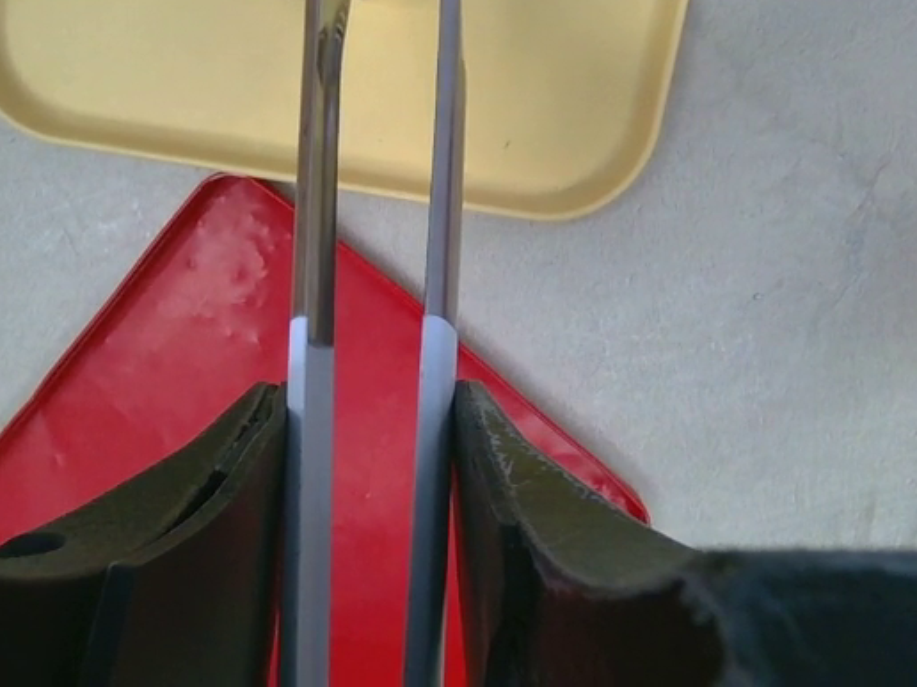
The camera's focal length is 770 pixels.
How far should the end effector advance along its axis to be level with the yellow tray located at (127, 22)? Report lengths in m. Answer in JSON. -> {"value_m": 0.142}
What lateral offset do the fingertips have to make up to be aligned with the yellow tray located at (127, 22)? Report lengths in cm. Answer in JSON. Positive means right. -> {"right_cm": -8.4}
